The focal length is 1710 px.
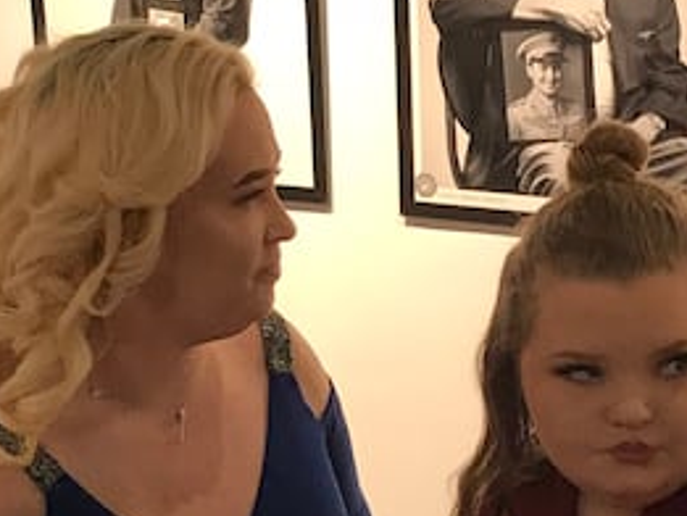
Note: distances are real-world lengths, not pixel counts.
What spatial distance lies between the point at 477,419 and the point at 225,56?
84.7 inches

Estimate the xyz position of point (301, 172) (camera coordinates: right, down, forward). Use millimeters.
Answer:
(-90, -184, 3694)

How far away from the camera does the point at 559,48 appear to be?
3268mm

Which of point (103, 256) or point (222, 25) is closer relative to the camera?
point (103, 256)

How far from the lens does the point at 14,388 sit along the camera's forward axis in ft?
4.85

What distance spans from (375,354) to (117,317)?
219cm

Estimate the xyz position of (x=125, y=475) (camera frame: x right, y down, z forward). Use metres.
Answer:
(-0.19, 0.19, 1.51)

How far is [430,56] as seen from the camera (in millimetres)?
3439

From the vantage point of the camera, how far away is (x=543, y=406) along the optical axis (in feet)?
4.49

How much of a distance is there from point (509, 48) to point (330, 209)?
1.95 feet

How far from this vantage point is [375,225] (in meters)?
3.63

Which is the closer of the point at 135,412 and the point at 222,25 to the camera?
the point at 135,412

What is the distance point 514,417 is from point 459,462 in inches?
84.2

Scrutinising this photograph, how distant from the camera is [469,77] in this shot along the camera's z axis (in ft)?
11.1

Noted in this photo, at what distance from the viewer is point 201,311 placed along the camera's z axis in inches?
59.8

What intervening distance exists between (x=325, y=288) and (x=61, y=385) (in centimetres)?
229

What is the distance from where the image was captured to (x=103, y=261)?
1.48 m

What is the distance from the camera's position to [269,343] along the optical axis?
172 centimetres

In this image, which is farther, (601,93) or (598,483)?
(601,93)

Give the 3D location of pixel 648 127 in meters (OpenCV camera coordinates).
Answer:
(0.57, -0.25, 3.20)

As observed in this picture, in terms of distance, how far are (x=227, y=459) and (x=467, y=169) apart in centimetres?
192
